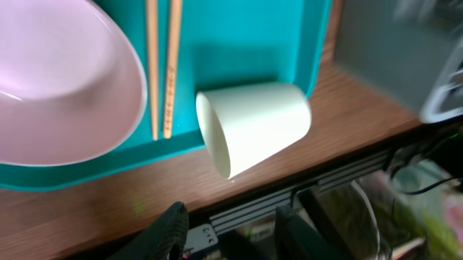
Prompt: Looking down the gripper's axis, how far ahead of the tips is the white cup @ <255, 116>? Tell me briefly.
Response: 87 mm or so.

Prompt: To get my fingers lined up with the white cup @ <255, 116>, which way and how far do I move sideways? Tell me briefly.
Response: Something like 17 mm to the right.

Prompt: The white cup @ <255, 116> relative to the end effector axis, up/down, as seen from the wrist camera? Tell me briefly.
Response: 6 mm up in the wrist view.

